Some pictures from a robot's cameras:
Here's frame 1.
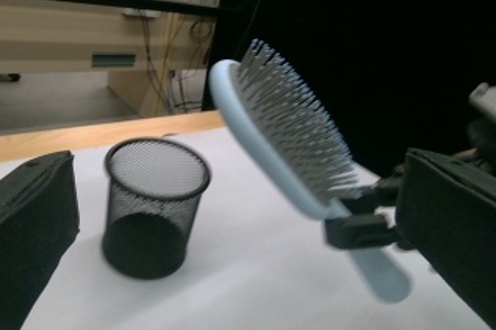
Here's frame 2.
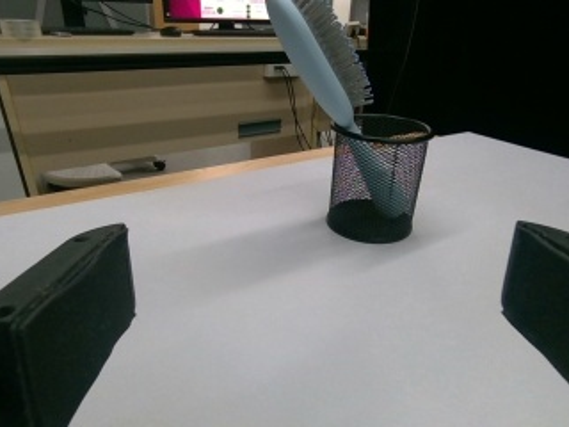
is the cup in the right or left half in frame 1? Left
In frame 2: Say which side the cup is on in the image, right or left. Right
